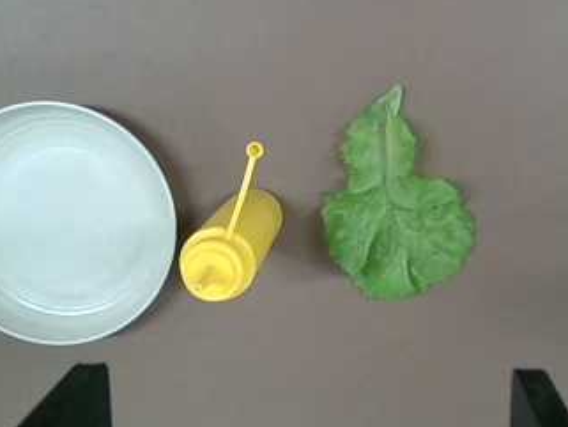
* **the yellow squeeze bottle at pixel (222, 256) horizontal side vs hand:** left
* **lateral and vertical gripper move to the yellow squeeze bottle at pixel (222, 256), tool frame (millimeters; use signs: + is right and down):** -71, 41
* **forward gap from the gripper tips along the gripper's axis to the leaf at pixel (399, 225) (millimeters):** 377
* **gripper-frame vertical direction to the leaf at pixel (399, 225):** down
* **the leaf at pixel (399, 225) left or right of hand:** right
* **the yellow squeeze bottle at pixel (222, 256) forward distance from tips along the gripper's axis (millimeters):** 245
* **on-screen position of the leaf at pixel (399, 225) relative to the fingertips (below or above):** above
